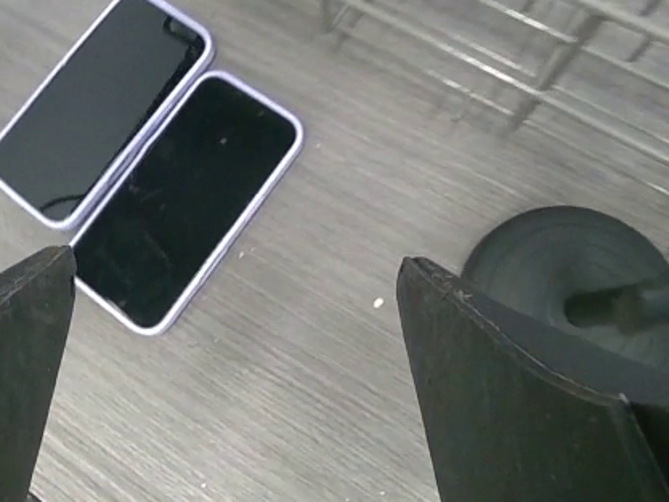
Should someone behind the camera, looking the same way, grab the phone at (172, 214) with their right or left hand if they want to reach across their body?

right

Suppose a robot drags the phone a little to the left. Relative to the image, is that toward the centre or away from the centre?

away from the centre

